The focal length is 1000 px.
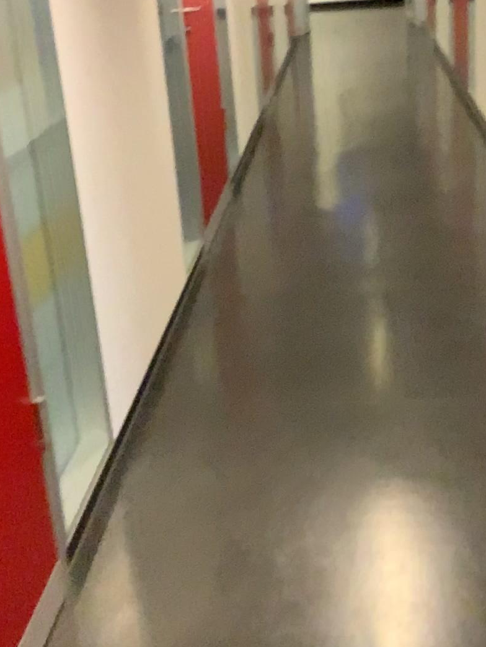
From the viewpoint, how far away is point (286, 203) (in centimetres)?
494

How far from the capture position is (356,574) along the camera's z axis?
2263mm

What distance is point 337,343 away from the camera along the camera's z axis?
3423 millimetres

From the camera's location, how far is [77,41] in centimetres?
254

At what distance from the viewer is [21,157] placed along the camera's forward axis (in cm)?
217

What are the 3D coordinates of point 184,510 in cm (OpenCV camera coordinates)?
(-15, 47, 257)

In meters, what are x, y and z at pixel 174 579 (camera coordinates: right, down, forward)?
(-0.15, 0.58, 2.32)

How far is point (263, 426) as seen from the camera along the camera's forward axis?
2930mm

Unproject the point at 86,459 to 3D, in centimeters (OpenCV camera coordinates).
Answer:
(-41, 36, 269)

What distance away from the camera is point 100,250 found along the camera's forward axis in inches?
105

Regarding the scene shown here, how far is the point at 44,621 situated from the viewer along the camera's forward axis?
219 cm

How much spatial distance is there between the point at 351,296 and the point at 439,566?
166cm

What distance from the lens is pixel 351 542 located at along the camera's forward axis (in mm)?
2372
